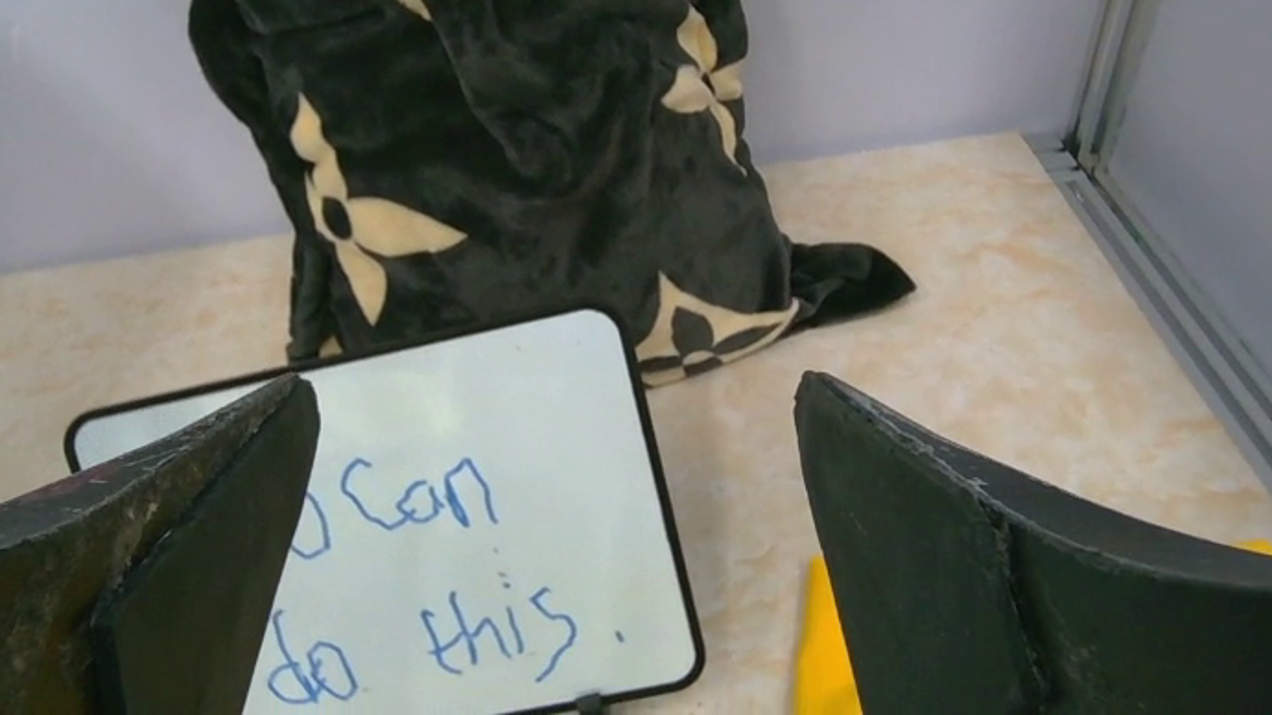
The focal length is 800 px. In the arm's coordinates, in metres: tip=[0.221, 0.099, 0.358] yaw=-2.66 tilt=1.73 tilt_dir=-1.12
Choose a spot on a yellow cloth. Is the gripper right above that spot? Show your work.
Yellow cloth: pixel (823, 673)
Where the gripper would land: below the image
Error right in the image ≈ 0.068 m
Error up in the image ≈ 0.077 m
Image right, in the arm's axes = (cos(yaw), sin(yaw)) = (cos(-2.66), sin(-2.66)) = (-0.886, -0.463)
Image up, in the arm's axes = (-sin(yaw), cos(yaw)) = (0.463, -0.886)
Move = error right * image right + error up * image up = 0.068 * (-0.886, -0.463) + 0.077 * (0.463, -0.886) = (-0.025, -0.100) m
Target = tip + move = (0.221, 0.099) + (-0.025, -0.100) = (0.196, -0.001) m
Distance to move = sqrt((-0.025)^2 + (-0.100)^2) = 0.103 m
Lined up (within 0.02 m)? 0.103 >= 0.02, so no
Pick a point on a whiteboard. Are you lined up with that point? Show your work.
Whiteboard: pixel (482, 596)
Where the gripper would land: below the image
Error right in the image ≈ -0.097 m
Error up in the image ≈ 0.104 m
Image right, in the arm's axes = (cos(yaw), sin(yaw)) = (cos(-2.66), sin(-2.66)) = (-0.886, -0.463)
Image up, in the arm's axes = (-sin(yaw), cos(yaw)) = (0.463, -0.886)
Move = error right * image right + error up * image up = -0.097 * (-0.886, -0.463) + 0.104 * (0.463, -0.886) = (0.134, -0.047) m
Target = tip + move = (0.221, 0.099) + (0.134, -0.047) = (0.355, 0.052) m
Distance to move = sqrt(0.134^2 + (-0.047)^2) = 0.142 m
Lined up (within 0.02 m)? 0.142 >= 0.02, so no
